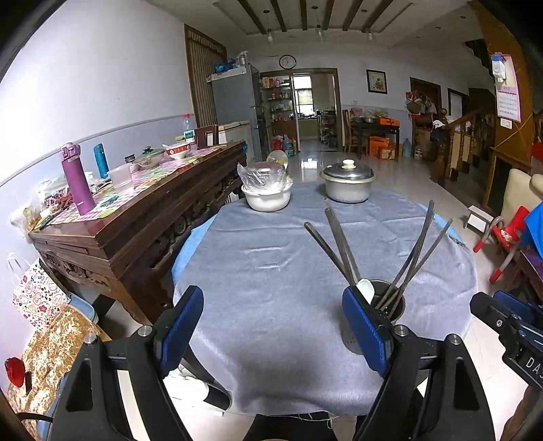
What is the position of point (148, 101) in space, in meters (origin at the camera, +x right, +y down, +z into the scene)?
(-1.154, -1.231, 1.414)

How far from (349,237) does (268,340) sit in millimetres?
353

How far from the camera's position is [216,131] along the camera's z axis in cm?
140.2

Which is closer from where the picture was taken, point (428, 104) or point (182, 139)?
point (182, 139)

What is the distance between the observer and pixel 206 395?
0.51 m

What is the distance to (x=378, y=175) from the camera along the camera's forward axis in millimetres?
2818

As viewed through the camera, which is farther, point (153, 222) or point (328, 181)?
point (328, 181)

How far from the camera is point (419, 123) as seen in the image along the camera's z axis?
3.56 meters

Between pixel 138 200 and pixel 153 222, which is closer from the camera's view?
pixel 138 200

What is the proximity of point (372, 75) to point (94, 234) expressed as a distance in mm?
5338

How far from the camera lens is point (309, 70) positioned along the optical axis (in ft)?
11.55

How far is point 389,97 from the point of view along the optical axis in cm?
346.8

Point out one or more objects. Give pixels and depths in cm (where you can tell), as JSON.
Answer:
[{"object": "blue bottle", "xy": [101, 160], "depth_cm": 82.3}, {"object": "dark wooden sideboard", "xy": [143, 224], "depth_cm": 43.3}, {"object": "lidded metal pot", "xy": [348, 185], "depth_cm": 67.2}, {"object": "purple bottle", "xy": [76, 180]}, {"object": "white bowl", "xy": [268, 198], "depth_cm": 68.0}]

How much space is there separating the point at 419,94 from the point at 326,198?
5.22 m

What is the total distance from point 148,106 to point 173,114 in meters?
0.43

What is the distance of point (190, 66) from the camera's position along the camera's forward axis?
1.93 meters

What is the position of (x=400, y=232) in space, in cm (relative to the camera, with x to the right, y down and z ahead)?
(38.1, 0.0, 52.9)

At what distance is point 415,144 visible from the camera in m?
3.83
